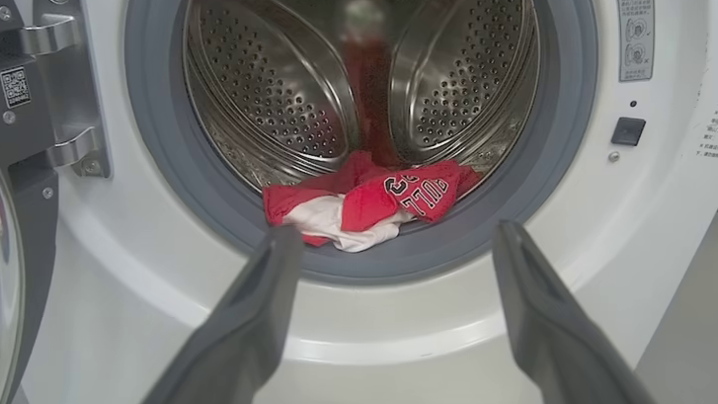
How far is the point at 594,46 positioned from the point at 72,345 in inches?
18.44

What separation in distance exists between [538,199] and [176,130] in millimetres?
275

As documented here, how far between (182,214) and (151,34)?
0.138 metres

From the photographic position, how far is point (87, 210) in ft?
1.210

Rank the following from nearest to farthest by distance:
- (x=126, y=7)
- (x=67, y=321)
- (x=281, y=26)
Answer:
(x=126, y=7)
(x=67, y=321)
(x=281, y=26)

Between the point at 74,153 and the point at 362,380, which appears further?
the point at 362,380

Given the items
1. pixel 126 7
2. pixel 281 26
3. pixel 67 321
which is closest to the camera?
pixel 126 7

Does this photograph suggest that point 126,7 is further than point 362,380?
No

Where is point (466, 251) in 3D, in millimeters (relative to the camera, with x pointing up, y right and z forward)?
(-41, 89, 395)

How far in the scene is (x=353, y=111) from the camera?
689mm

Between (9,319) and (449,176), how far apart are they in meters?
0.329

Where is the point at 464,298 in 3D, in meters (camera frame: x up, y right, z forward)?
(-0.084, 0.093, 0.423)

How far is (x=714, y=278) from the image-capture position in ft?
2.924

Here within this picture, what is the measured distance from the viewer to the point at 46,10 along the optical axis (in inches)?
11.21

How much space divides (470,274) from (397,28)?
0.353 meters

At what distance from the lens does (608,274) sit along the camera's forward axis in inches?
15.42

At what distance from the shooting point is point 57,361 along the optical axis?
431 mm

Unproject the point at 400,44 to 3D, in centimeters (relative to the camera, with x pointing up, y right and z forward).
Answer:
(20.9, 5.6, 62.0)

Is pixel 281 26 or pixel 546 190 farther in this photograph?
pixel 281 26

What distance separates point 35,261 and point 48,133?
77 mm

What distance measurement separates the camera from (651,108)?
1.087 feet

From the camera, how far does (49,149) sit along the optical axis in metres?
0.302

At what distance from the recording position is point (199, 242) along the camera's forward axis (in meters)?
0.390
